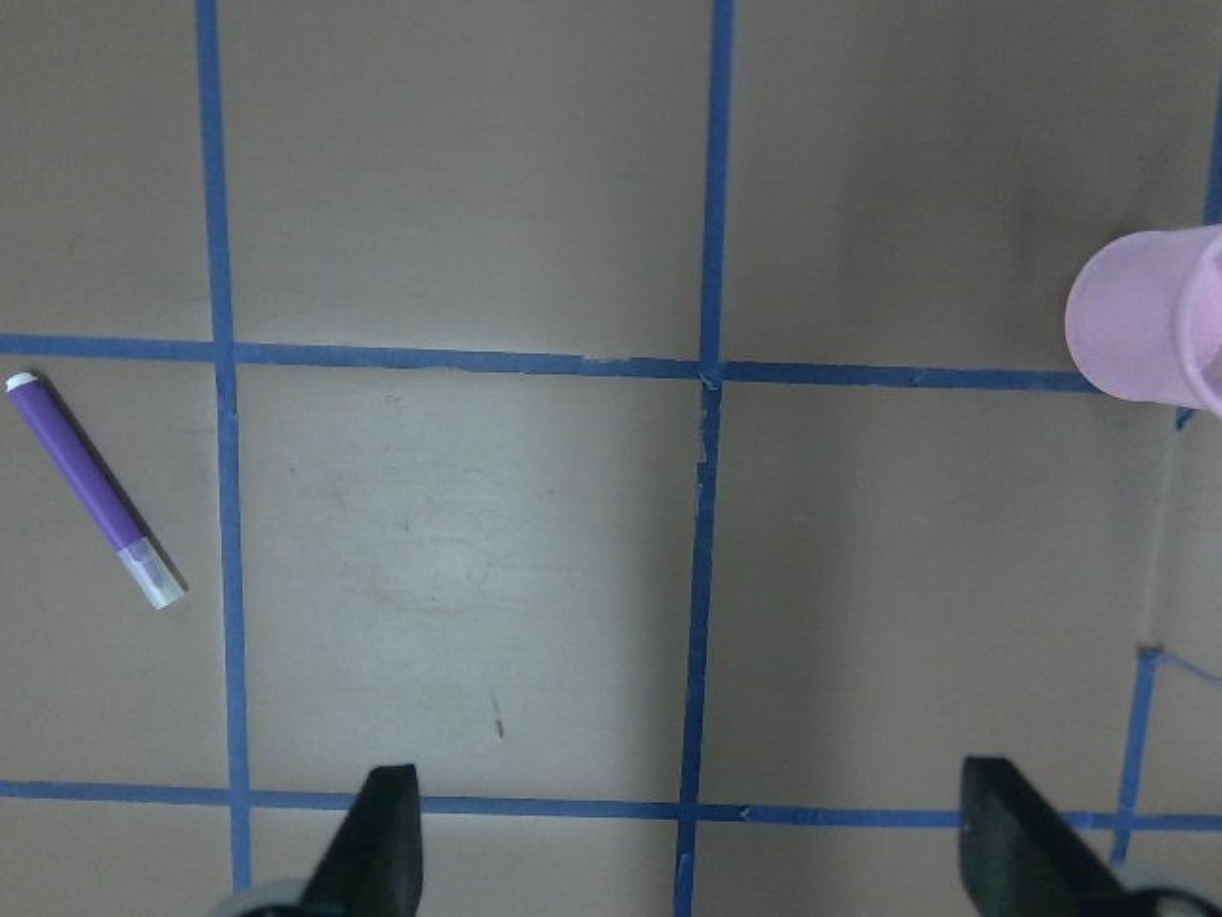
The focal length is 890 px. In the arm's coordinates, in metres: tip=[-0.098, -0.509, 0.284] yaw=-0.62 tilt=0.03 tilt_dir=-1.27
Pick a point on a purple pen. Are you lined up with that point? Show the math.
Purple pen: at (62, 440)
Going straight down, the gripper lands at: (629, 498)
Offset right in the picture: about -0.279 m
Offset up in the picture: about 0.037 m
Picture right, in the arm's axes = (cos(yaw), sin(yaw)) = (cos(-0.62), sin(-0.62)) = (0.814, -0.581)
Picture up, in the arm's axes = (-sin(yaw), cos(yaw)) = (0.581, 0.814)
Move = offset right * picture right + offset up * picture up = -0.279 * (0.814, -0.581) + 0.037 * (0.581, 0.814) = (-0.206, 0.192) m
Target = tip + move = (-0.098, -0.509) + (-0.206, 0.192) = (-0.304, -0.317) m
Length of the move = sqrt((-0.206)^2 + 0.192^2) = 0.282 m
Lined up (within 0.02 m)? 0.282 >= 0.02, so no
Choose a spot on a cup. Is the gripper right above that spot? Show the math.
Cup: at (1142, 314)
Going straight down, the gripper lands at: (629, 498)
Offset right in the picture: about 0.214 m
Offset up in the picture: about 0.086 m
Picture right, in the arm's axes = (cos(yaw), sin(yaw)) = (cos(-0.62), sin(-0.62)) = (0.814, -0.581)
Picture up, in the arm's axes = (-sin(yaw), cos(yaw)) = (0.581, 0.814)
Move = offset right * picture right + offset up * picture up = 0.214 * (0.814, -0.581) + 0.086 * (0.581, 0.814) = (0.224, -0.054) m
Target = tip + move = (-0.098, -0.509) + (0.224, -0.054) = (0.126, -0.563) m
Length of the move = sqrt(0.224^2 + (-0.054)^2) = 0.230 m
Lined up (within 0.02 m)? 0.230 >= 0.02, so no
